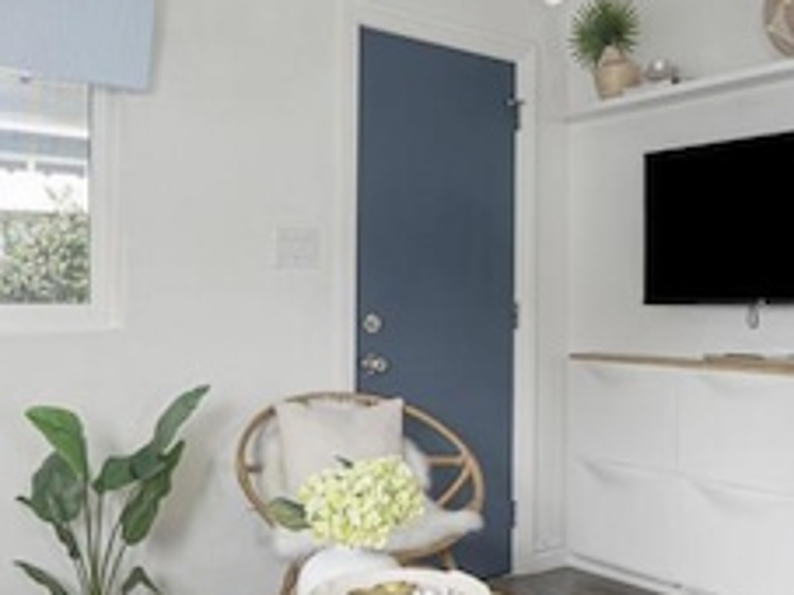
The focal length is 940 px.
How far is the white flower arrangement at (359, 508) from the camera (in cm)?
182.9
